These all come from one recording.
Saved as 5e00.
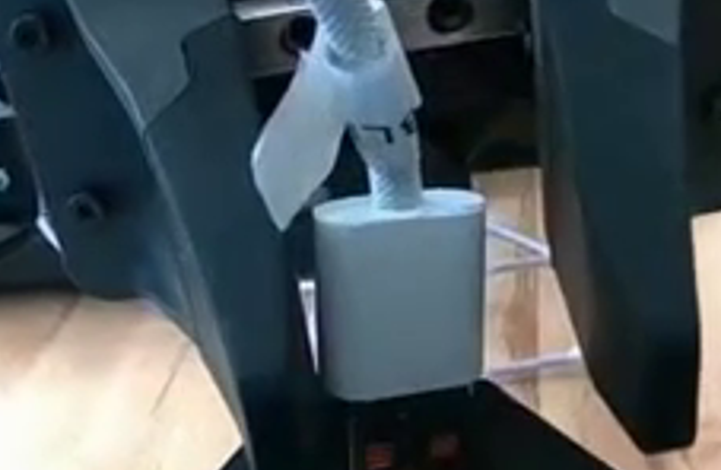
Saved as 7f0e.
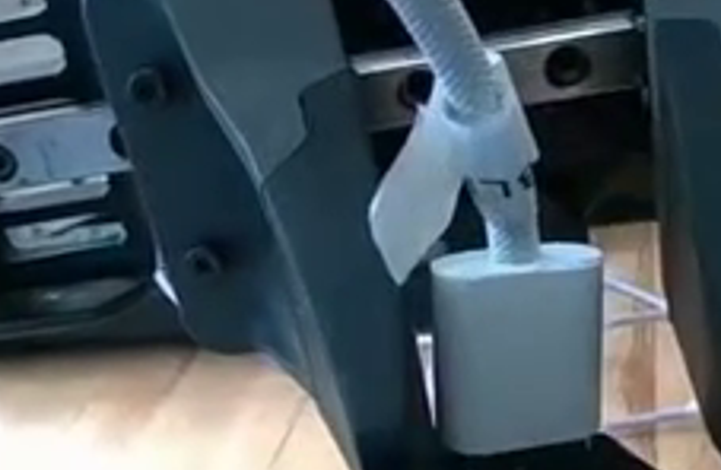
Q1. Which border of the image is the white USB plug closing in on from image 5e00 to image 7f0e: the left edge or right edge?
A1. right edge

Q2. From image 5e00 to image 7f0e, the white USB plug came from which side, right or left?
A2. left

